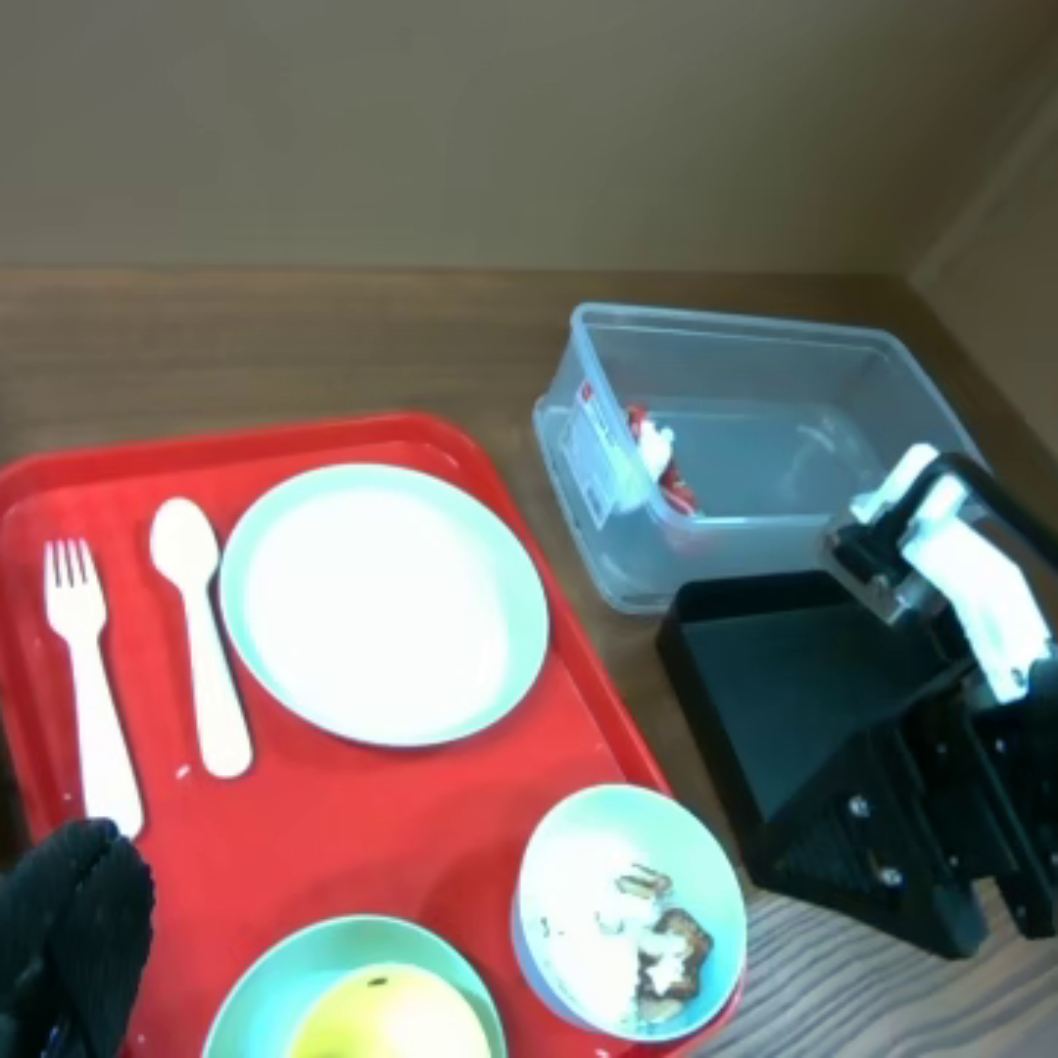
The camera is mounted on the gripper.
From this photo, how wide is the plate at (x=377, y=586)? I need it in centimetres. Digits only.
18.2

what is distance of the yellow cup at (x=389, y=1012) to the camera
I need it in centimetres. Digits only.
35.9

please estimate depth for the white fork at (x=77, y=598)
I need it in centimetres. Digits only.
47.1

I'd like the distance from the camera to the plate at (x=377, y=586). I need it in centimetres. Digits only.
55.1

